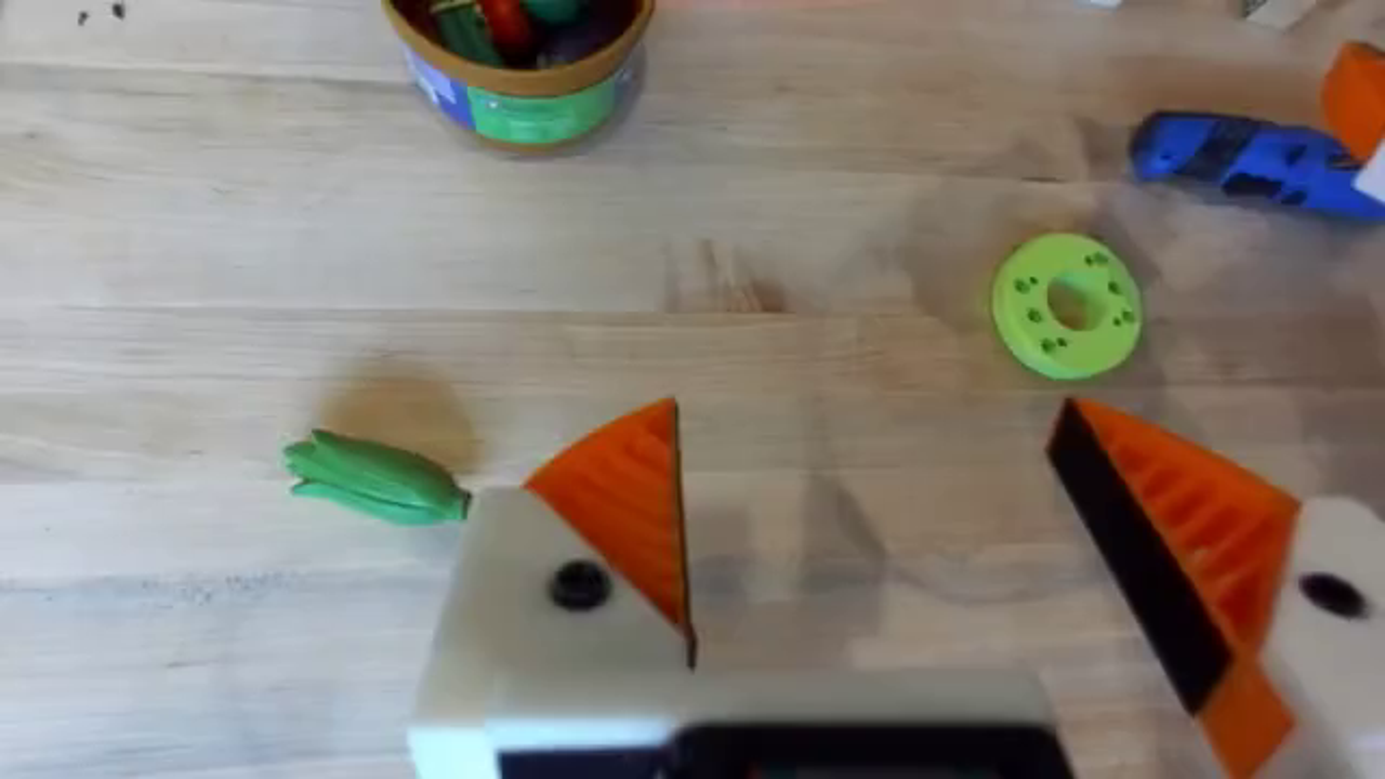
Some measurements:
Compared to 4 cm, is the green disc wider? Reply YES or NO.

YES

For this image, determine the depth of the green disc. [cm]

48.5 cm

